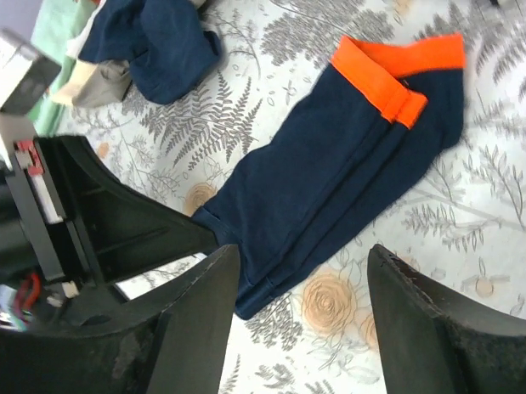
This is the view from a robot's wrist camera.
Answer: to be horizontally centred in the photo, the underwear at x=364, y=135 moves left.
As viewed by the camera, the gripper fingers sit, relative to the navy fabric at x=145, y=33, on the right.
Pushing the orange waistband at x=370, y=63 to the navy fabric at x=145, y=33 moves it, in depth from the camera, farther
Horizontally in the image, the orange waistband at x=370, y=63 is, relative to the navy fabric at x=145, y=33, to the right.
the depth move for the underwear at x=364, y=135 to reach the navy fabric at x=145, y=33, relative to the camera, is farther
